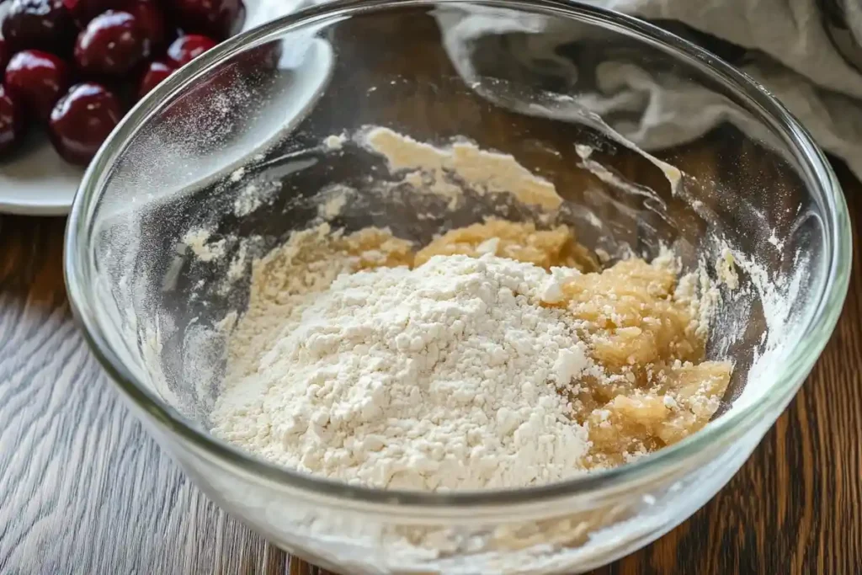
Operator: For this image, is point x=395, y=110 less than 70 centimetres away from the camera?
Robot: Yes
Operator: How far are point x=395, y=110 and the dark red cherry at x=83, y=121 from each other? A rough figure will do.
Robot: About 9 centimetres
Operator: how far is it point x=474, y=96 to point x=203, y=353
A rough figure will do.
Robot: About 11 centimetres
Operator: How far off is the dark red cherry at x=83, y=121 from whoever took this picture? A rough figure will do.
Robot: About 40 centimetres
Operator: distance from camera to point x=474, y=96? A rough figure will do.
Robot: About 38 centimetres
Operator: Pick the farther one: point x=211, y=32 or point x=203, y=353.
Robot: Point x=211, y=32
